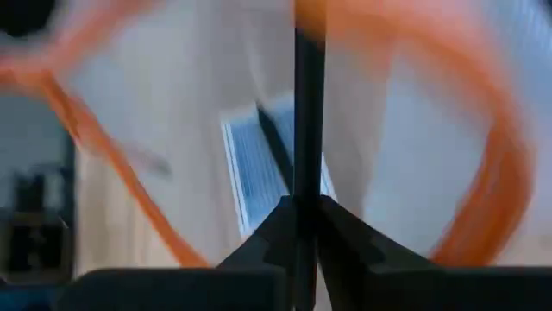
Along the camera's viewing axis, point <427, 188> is 177 mm out.
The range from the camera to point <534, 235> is 157 mm.
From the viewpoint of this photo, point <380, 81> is 206 mm away.
